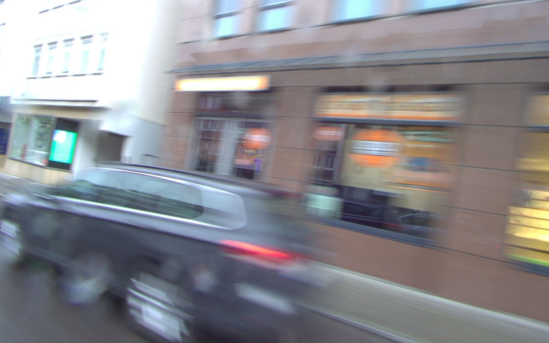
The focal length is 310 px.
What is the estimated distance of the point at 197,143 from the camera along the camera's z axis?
28.3 feet

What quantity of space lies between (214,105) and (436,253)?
7.39 m

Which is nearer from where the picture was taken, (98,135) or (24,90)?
(98,135)

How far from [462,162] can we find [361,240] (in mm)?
2141

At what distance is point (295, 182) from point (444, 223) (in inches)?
111

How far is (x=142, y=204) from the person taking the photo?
10.6ft

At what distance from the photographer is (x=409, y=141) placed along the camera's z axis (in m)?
5.74

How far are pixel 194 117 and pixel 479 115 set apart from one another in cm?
650

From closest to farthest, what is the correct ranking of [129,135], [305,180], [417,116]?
1. [417,116]
2. [305,180]
3. [129,135]

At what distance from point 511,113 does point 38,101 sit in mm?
15616

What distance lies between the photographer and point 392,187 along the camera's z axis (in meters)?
5.72

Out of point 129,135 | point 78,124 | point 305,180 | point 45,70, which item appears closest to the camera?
point 305,180

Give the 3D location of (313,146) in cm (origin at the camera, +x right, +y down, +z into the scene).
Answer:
(82, -52, 661)

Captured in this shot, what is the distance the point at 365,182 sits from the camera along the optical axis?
7.23 meters

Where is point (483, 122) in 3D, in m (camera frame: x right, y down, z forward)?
(3.34, -0.75, 5.02)

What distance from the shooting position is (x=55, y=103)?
11.9 m

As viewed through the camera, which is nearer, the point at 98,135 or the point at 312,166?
the point at 312,166

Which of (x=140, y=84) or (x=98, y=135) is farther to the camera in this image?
(x=98, y=135)

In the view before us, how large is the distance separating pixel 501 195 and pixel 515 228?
498 millimetres

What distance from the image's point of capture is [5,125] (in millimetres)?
15240

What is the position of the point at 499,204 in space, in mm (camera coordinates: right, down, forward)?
(3444, 479, 4789)

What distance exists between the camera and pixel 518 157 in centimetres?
474

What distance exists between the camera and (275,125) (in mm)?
6961
